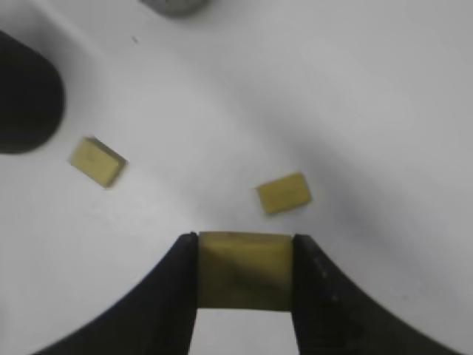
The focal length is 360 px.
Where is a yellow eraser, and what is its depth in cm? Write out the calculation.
Pixel: (92, 157)
Endpoints: (77, 147), (118, 175)
Size in the image = sqrt((118 - 77)^2 + (175 - 147)^2) = 50 px
Actual size: about 3.3 cm
Distance from the camera = focal length * actual size / size in the image = 360 * 3.3 / 50 = 23.8 cm
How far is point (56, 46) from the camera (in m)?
0.26
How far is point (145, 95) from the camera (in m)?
0.26
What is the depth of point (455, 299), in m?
0.25
